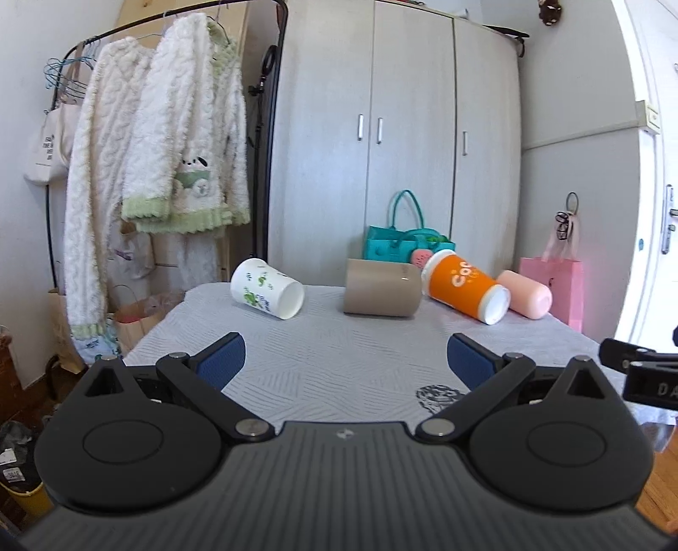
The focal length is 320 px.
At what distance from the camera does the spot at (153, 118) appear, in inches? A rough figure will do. 23 inches
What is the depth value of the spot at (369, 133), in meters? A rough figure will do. 1.08 meters
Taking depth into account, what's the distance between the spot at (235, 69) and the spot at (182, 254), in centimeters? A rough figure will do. 67 centimeters
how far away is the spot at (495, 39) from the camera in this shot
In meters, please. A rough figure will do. 1.05 meters
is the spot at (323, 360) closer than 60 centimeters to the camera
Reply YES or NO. YES
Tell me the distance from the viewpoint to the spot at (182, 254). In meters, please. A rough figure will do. 1.02 meters
